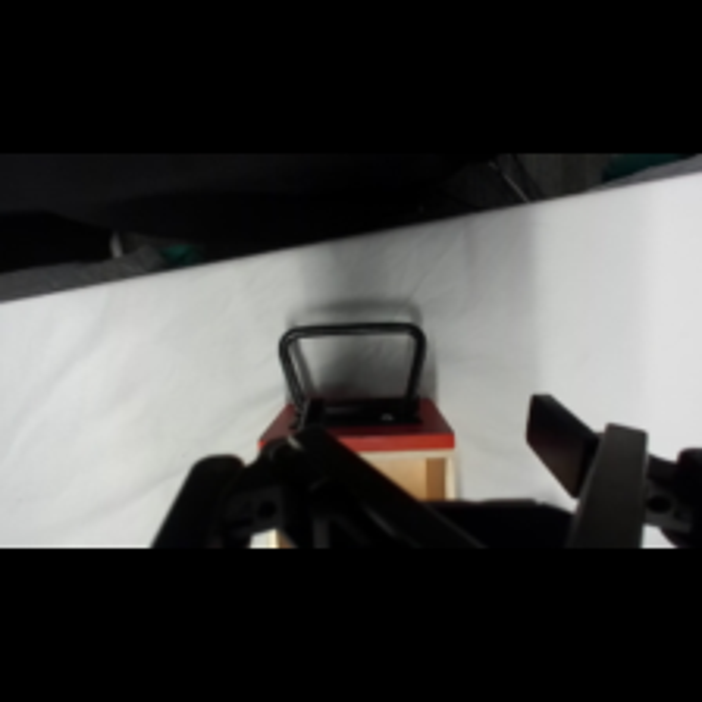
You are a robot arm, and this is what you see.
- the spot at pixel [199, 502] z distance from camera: 87 millimeters
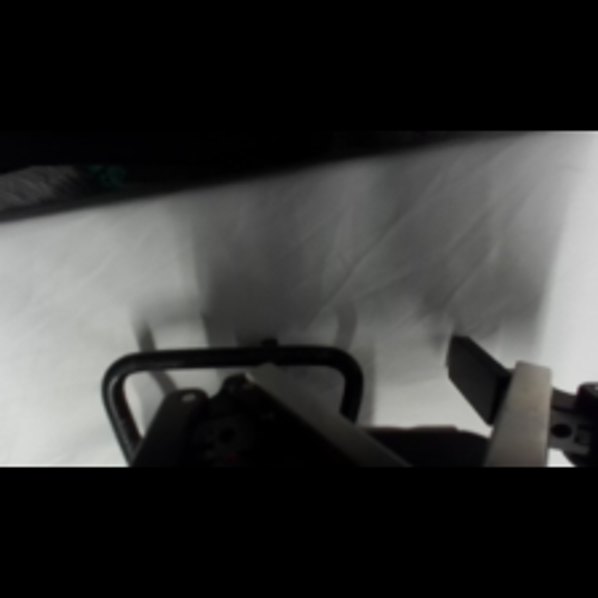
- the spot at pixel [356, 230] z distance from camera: 134 millimeters
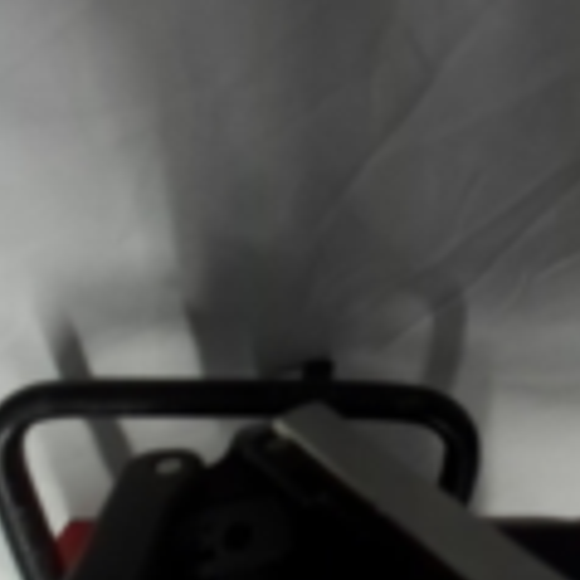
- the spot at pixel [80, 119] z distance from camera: 128 millimeters
